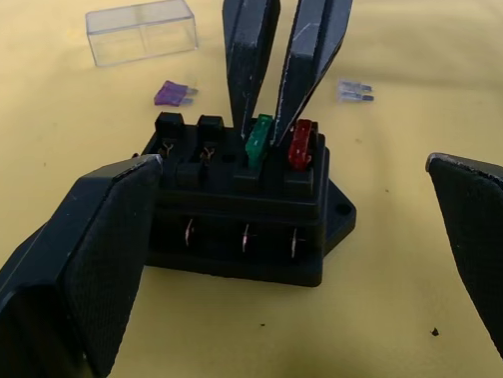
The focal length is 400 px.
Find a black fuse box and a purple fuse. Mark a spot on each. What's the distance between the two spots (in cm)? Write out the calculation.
Black fuse box: pixel (265, 223), depth ≈ 11.6 cm
Purple fuse: pixel (173, 93), depth ≈ 21.0 cm
Gap in the image plane ≈ 6.8 cm
Depth gap = 21.0 − 11.6 = 9.4 cm
Distance = √(gap in the image plane² + depth gap²) = √(6.8² + 9.4²) = 11.6 cm
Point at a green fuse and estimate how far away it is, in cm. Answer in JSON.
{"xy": [256, 143], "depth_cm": 12.2}
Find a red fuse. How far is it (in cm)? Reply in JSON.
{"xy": [299, 157], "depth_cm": 11.6}
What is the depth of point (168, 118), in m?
0.13
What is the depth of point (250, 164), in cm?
12.0
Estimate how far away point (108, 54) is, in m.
0.25
